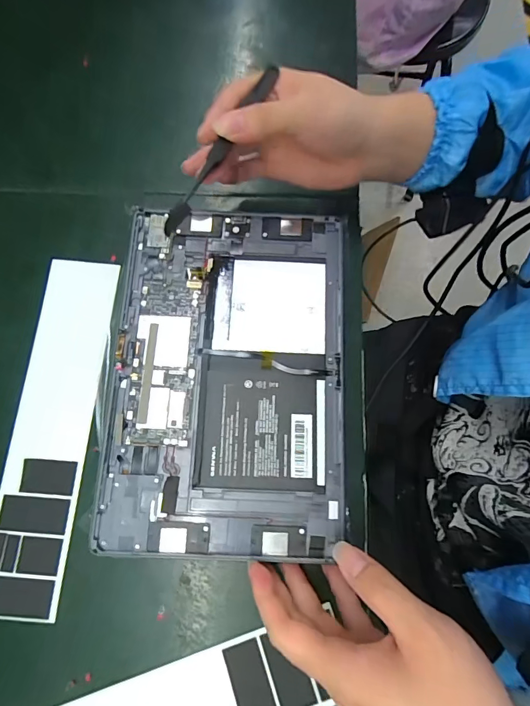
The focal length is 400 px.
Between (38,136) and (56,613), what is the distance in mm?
389

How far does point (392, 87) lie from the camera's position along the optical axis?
3.811 feet

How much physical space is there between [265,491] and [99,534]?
4.42 inches

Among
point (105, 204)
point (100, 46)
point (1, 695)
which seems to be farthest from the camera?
point (100, 46)

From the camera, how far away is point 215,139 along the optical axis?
256mm

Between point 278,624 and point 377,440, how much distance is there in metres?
0.280

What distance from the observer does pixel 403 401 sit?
0.456m

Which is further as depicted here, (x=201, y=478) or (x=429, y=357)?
(x=429, y=357)

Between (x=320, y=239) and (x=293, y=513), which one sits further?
(x=320, y=239)

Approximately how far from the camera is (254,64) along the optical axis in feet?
1.323

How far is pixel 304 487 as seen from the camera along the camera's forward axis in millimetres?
278

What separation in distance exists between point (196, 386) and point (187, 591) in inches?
5.66

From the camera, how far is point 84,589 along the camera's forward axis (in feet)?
0.939

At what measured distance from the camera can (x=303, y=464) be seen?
0.281 meters

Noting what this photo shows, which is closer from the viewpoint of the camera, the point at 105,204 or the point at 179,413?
the point at 179,413

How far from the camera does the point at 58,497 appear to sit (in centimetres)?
29.9

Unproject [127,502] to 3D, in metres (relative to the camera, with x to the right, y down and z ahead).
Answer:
(-0.093, 0.101, 0.273)

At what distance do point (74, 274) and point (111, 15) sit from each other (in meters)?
0.290

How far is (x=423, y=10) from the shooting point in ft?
2.311

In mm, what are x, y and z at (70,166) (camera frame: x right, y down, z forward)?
(-176, -169, 366)

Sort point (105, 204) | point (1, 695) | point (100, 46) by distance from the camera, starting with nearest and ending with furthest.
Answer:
point (1, 695)
point (105, 204)
point (100, 46)

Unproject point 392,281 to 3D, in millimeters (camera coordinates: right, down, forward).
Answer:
(334, -188, 1060)

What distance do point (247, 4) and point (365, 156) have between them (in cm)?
27.6
